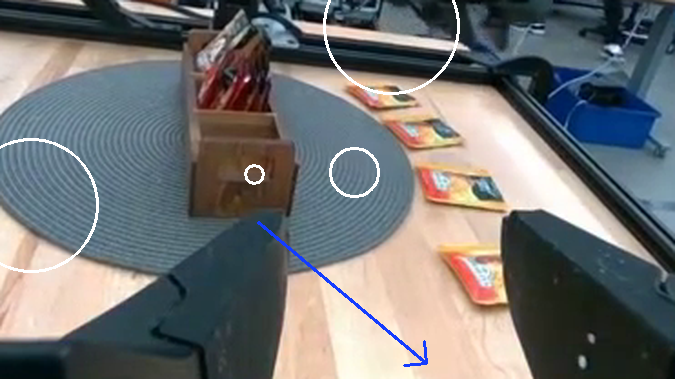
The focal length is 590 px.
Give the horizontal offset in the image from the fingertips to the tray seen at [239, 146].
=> Left: 3.3 in
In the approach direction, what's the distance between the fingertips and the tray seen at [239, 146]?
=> About 11.8 in
